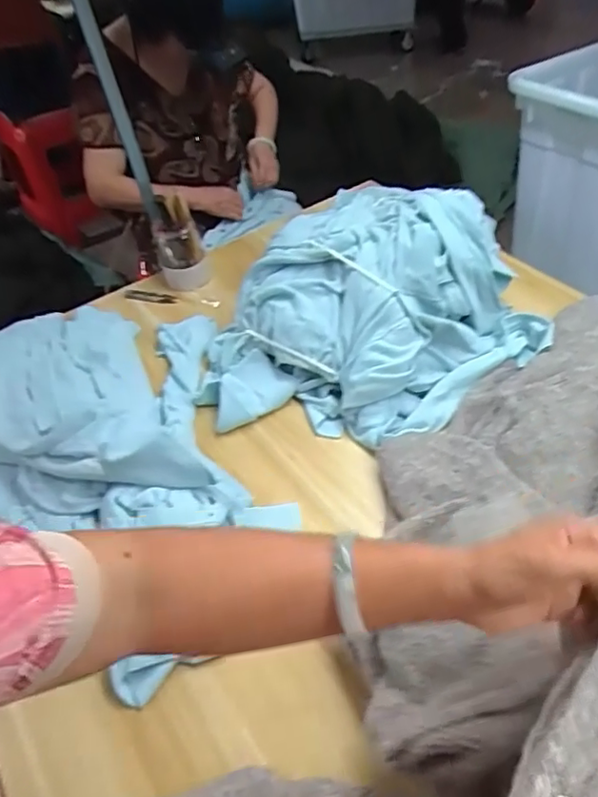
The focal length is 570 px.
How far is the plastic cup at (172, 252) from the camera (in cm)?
101.9
